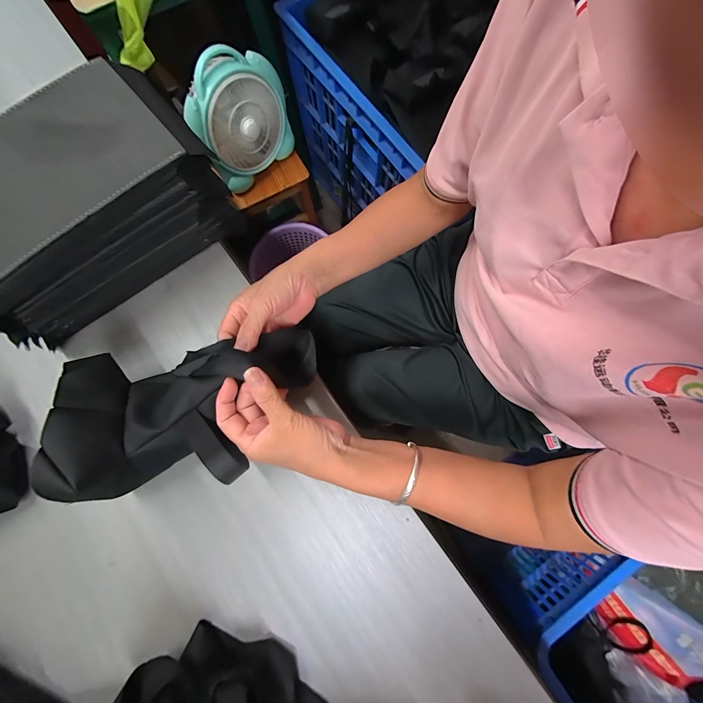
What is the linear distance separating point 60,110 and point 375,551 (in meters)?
0.579

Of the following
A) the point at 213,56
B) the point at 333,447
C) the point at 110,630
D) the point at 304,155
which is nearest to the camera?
the point at 333,447

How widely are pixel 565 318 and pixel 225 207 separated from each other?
385 millimetres

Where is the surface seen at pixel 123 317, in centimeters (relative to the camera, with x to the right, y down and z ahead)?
(-31.0, -4.6, 41.3)

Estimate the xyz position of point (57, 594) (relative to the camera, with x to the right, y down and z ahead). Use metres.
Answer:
(-0.342, 0.283, 0.353)

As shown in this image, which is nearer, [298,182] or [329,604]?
[329,604]

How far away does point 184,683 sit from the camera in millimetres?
303

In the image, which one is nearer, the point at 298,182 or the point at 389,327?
the point at 389,327

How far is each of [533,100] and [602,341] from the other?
0.174 m

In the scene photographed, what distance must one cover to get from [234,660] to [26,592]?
0.846 feet

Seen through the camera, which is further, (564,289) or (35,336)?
(35,336)

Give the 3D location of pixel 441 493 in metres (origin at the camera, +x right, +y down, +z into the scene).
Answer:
(0.084, 0.132, 0.283)

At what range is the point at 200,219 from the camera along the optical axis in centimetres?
35.9

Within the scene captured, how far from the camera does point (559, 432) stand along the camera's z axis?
0.415 meters

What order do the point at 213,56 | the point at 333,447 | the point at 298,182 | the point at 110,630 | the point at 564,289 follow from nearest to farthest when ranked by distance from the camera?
1. the point at 564,289
2. the point at 333,447
3. the point at 110,630
4. the point at 213,56
5. the point at 298,182

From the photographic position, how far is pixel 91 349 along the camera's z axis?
407 mm

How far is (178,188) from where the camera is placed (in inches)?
12.44

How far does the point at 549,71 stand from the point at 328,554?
476 mm

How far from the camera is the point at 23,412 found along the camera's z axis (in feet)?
1.312

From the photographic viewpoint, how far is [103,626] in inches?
13.62

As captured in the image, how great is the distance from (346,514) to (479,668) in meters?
0.213

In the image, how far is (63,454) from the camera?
26.3 centimetres

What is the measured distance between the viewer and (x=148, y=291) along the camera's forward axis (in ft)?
1.379
